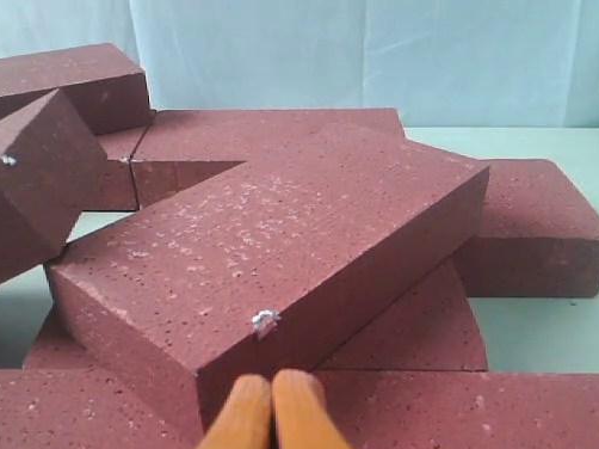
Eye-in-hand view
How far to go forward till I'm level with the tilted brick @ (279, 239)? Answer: Approximately 18.1 cm.
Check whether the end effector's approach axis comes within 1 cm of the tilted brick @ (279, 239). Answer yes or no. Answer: no
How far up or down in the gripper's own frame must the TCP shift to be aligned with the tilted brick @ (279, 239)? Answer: 2.1 cm down.
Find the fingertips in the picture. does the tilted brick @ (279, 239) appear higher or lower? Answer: Higher.
